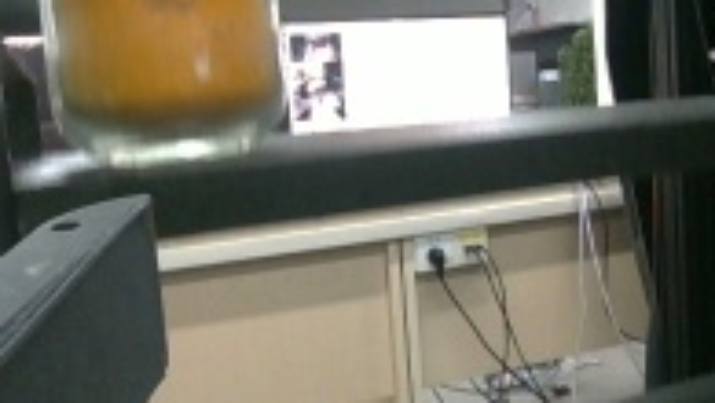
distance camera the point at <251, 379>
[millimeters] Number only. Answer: 1467
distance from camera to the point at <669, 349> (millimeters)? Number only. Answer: 1390
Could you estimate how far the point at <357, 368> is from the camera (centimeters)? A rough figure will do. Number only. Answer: 153
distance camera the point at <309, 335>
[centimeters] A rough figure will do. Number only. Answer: 149
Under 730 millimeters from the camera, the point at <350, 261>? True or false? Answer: false
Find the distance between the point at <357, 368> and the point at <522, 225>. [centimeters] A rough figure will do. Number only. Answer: 44
